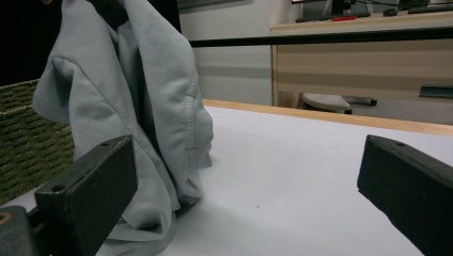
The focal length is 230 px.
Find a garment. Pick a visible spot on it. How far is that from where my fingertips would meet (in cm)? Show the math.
Where the fingertips would meet: at (244, 141), depth: about 11.2 cm
Garment: at (116, 88), depth: about 20.7 cm
Forward = object depth - fingertip depth = 20.7 - 11.2 = 9.5 cm
Right of the fingertips: about -10.6 cm
Down from the fingertips: about -4.2 cm
Total distance = sqrt(forward^2 + right^2 + down^2) = sqrt(9.5^2 + (-10.6)^2 + (-4.2)^2) = 14.8 cm
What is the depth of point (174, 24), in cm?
152.7
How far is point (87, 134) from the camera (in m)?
0.20
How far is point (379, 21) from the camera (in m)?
1.19
